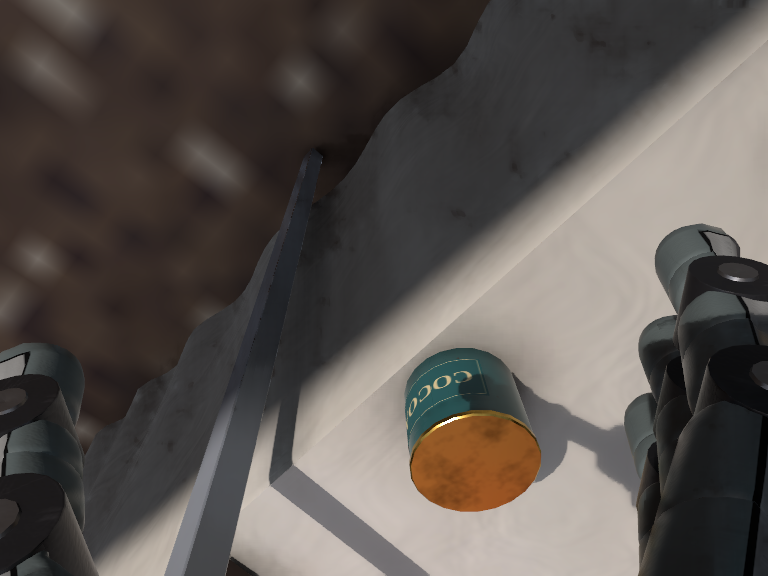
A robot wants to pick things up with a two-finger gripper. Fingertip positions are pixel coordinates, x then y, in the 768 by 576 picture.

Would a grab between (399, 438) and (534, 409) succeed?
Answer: Yes

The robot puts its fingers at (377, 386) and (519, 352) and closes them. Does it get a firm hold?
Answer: No

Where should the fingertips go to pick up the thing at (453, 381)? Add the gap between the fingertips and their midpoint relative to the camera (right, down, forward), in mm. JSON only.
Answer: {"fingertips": [[401, 445], [536, 418]], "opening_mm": 90, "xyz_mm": [56, 95, 394]}

